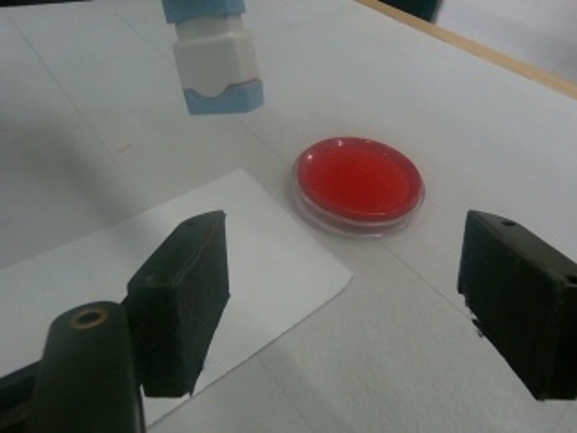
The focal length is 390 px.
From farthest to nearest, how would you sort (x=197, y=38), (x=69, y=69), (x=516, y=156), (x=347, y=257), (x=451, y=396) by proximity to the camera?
(x=69, y=69), (x=516, y=156), (x=347, y=257), (x=451, y=396), (x=197, y=38)

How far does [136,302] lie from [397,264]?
158 millimetres

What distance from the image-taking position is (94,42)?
1.211 feet

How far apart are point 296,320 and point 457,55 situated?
374mm

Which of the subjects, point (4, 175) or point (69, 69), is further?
point (69, 69)

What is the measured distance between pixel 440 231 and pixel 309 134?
11.8 cm

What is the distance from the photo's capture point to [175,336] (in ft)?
0.23

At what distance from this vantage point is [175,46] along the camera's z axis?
128 mm

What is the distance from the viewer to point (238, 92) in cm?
12.8

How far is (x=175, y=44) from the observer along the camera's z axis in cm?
12.9

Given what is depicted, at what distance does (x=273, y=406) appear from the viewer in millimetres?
151

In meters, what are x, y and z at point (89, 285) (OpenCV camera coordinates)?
(-0.091, 0.032, 0.185)

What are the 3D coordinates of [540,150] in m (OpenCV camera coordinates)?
(0.194, -0.051, 0.290)

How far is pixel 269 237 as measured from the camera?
0.694 feet

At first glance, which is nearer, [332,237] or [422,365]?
[422,365]

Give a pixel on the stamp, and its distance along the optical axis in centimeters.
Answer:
(215, 55), 12.5 centimeters

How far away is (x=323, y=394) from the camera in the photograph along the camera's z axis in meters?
0.15

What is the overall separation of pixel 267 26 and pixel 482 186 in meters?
0.30
